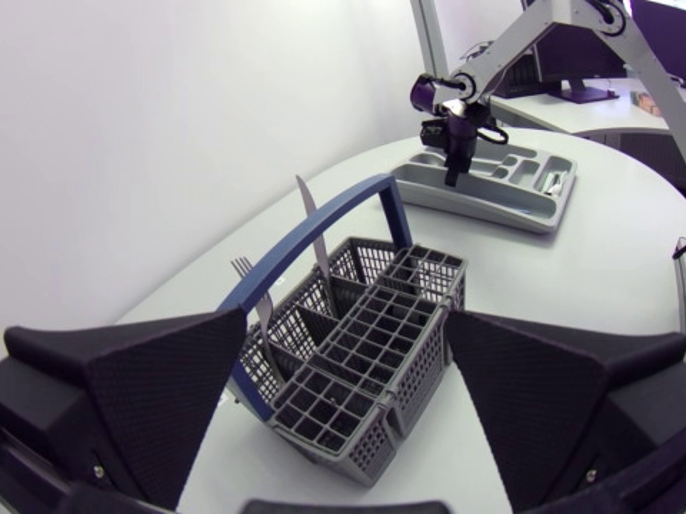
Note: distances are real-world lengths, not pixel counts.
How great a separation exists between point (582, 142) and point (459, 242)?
1.925ft

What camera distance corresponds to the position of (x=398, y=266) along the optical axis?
0.311 m

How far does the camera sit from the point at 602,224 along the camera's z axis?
42.7 centimetres

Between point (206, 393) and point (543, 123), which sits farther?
point (543, 123)

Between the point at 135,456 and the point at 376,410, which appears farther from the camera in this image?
the point at 376,410

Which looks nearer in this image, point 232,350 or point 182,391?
point 182,391

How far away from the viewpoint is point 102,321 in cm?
55.3

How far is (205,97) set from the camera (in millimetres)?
620

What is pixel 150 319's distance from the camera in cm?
54.6

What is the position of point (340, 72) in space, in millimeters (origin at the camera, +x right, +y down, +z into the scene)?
(-7, -574, 891)

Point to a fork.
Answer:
[243, 267]

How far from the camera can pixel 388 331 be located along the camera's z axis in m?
0.253

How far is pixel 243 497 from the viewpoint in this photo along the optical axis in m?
0.261

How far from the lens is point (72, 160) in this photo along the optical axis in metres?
0.439

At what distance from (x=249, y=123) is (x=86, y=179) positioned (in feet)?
1.358

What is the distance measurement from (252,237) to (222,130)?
26.4cm

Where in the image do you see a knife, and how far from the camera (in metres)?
[320, 256], 0.340 metres

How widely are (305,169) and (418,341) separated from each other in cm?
74.7

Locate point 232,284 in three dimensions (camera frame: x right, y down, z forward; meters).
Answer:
(-0.205, 0.054, 0.575)
